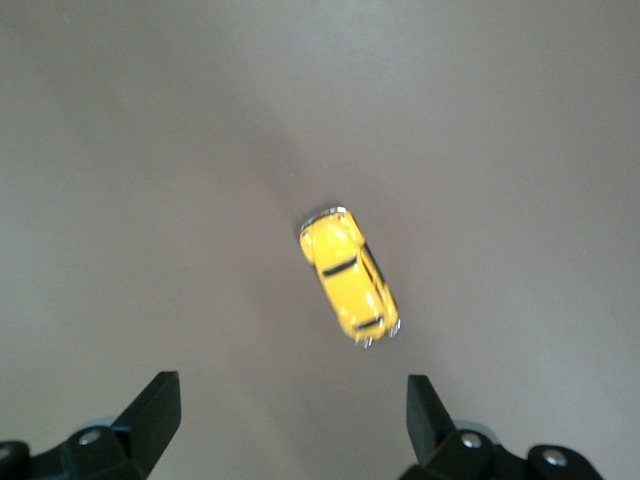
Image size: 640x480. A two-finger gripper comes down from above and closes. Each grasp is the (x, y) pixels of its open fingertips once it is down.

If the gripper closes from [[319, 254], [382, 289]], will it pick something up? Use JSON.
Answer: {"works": false, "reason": "too_narrow"}

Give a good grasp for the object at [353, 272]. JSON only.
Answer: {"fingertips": [[317, 294], [390, 260]]}

